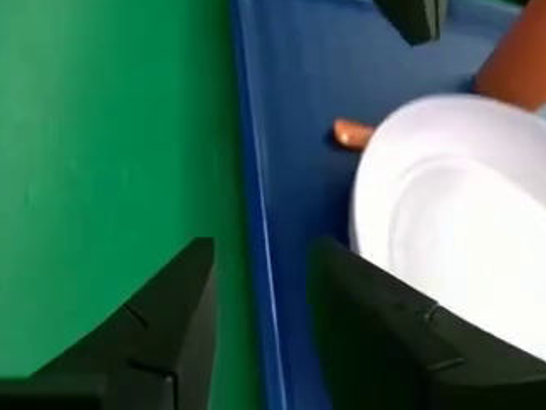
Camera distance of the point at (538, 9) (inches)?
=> Looks like 15.4 inches.
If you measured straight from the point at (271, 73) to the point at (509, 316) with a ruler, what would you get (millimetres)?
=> 212 millimetres or so.
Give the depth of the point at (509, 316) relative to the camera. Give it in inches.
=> The camera is 12.5 inches from the point at (509, 316).
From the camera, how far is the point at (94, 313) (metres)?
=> About 0.253 metres from the camera.
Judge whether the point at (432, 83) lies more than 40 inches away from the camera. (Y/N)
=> N.
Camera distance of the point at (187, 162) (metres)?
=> I'd say 0.319 metres.
